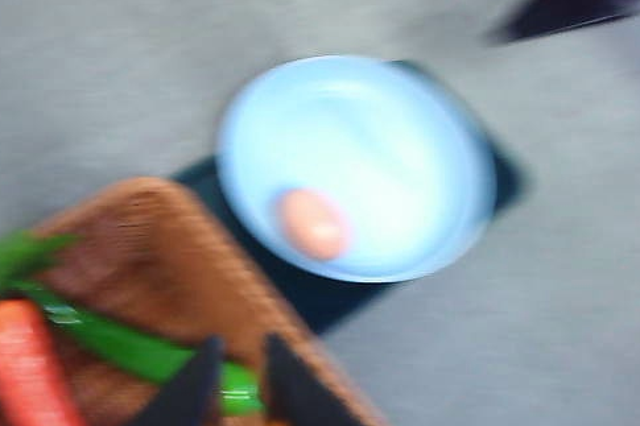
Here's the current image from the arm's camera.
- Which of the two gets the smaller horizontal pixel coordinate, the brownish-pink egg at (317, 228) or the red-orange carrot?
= the red-orange carrot
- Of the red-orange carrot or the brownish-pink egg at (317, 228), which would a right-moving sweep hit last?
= the brownish-pink egg
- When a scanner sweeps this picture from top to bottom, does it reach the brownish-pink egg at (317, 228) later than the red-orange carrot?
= no
